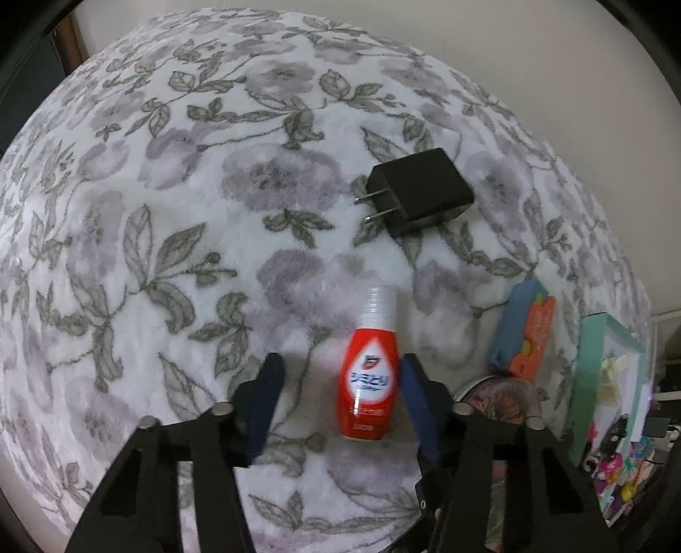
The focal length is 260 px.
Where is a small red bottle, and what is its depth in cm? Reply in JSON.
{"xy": [370, 371], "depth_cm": 11.5}
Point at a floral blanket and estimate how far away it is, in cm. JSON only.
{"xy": [183, 231], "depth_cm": 13.0}
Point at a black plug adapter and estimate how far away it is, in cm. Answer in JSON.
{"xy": [417, 191], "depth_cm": 13.1}
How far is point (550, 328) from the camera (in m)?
0.166
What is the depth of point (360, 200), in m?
0.150
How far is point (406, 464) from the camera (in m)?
0.127
